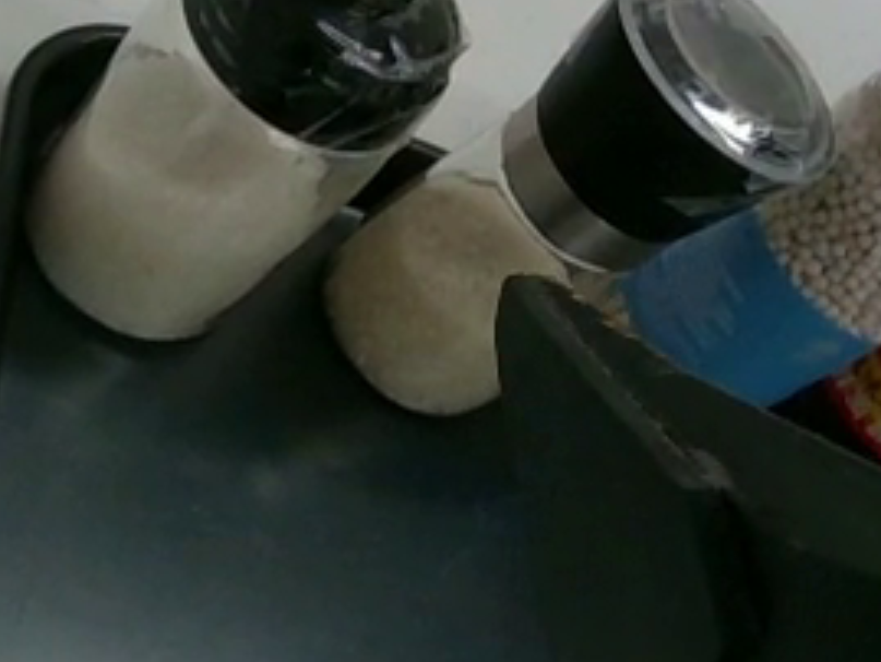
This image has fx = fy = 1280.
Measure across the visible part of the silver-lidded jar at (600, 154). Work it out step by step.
Physical size ≈ 13.7 cm
Endpoints: (338, 336), (777, 33)
Size in the image = sqrt((777 - 338)^2 + (336 - 33)^2) = 533 px
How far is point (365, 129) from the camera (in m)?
0.264
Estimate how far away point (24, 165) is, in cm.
31.7
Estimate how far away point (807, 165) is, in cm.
27.7
